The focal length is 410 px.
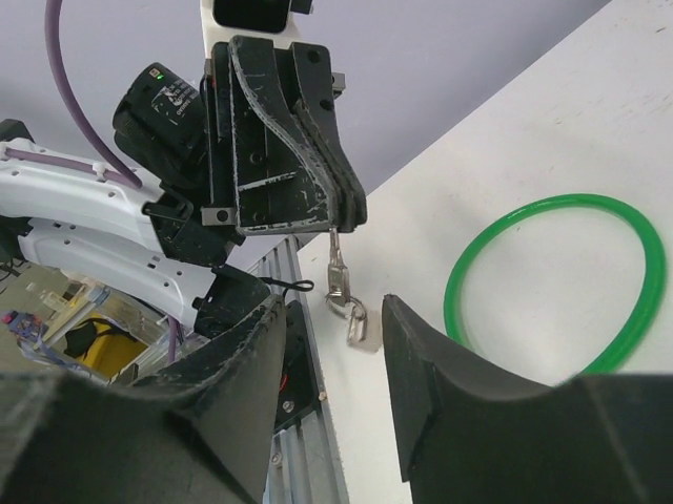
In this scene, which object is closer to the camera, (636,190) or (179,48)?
(636,190)

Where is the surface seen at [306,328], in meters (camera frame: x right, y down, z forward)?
(-0.043, 0.099, 0.556)

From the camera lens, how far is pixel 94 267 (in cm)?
42.6

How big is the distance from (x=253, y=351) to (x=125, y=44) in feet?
2.147

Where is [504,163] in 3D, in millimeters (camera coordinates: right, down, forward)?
(213, -118, 521)

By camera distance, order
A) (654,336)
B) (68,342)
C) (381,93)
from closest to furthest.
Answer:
(654,336) < (381,93) < (68,342)

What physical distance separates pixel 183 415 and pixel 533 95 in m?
0.661

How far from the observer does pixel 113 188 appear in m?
0.347

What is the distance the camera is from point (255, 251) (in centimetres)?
80.5

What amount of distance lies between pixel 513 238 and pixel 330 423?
0.271 meters

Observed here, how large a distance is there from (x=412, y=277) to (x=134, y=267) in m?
0.310

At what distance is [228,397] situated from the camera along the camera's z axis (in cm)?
6.8

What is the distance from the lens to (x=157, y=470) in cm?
4.8

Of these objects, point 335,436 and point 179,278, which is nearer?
point 335,436

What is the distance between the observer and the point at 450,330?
0.389 metres

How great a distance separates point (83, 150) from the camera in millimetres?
643

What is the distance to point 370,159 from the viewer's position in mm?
749
